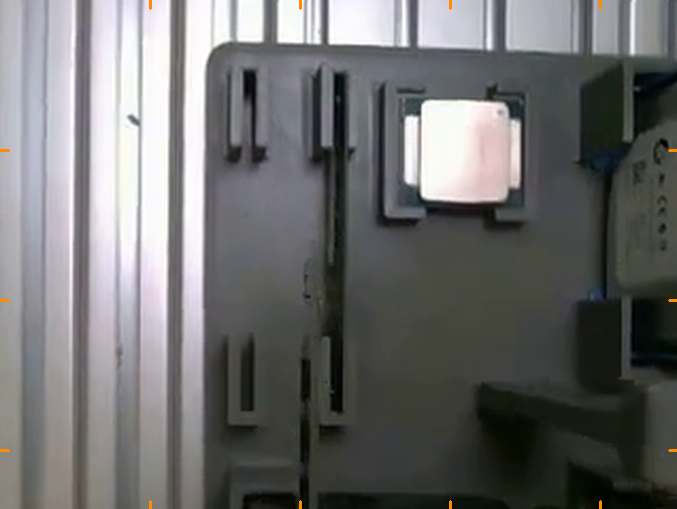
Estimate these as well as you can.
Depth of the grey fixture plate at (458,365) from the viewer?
About 0.364 m from the camera.
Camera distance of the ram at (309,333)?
Close to 0.348 m.
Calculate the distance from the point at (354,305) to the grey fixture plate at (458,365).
My estimate is 0.052 m.
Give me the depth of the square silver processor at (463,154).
The square silver processor at (463,154) sits about 0.359 m away.
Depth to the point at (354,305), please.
About 0.359 m from the camera.
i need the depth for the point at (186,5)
0.369 m, roughly.
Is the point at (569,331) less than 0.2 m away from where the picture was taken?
No
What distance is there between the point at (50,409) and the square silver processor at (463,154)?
I get 0.203 m.
